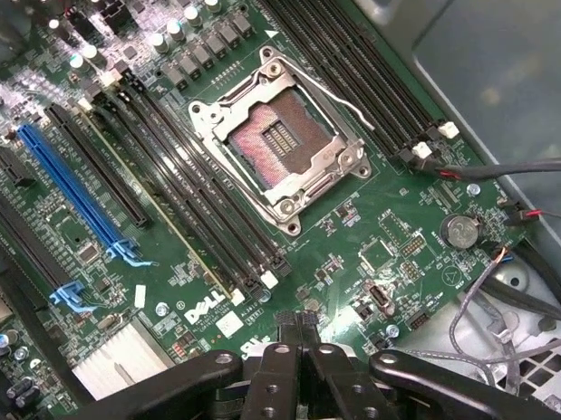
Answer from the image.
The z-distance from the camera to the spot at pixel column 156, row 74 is 22.1cm.
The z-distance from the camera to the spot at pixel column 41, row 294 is 21.4cm.
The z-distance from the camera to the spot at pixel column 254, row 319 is 21.6cm.
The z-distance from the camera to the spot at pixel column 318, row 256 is 21.9cm.
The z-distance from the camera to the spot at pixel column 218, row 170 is 21.8cm.
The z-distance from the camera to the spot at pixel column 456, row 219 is 21.6cm.
